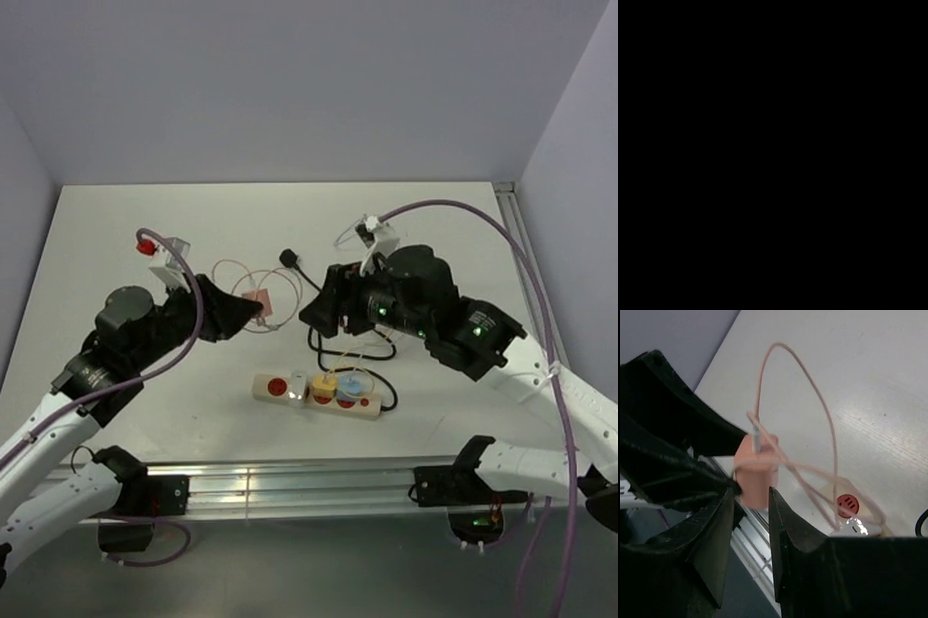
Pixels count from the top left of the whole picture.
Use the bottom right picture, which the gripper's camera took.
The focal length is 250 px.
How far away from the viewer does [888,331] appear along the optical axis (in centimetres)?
43.9

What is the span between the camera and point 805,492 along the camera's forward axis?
46.7 cm

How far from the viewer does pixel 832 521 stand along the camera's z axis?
431mm

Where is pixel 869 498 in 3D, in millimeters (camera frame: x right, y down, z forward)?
(150, 54, 406)

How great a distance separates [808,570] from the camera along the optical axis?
0.041 metres

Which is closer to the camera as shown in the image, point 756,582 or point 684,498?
point 684,498

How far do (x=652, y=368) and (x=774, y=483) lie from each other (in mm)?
132

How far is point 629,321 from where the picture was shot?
53.1cm

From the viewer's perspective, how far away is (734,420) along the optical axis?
61.1cm

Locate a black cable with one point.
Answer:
[922,515]

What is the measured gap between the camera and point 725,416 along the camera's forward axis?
0.631 meters

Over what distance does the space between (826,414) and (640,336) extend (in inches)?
18.18

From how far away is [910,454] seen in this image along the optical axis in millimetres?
386

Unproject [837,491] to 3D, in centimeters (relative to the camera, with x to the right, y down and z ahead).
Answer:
(10.0, 4.3, 40.9)

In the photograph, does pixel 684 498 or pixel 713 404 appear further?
pixel 713 404

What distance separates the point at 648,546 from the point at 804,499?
1.361ft

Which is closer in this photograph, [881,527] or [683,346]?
[881,527]

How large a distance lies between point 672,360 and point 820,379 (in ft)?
1.300
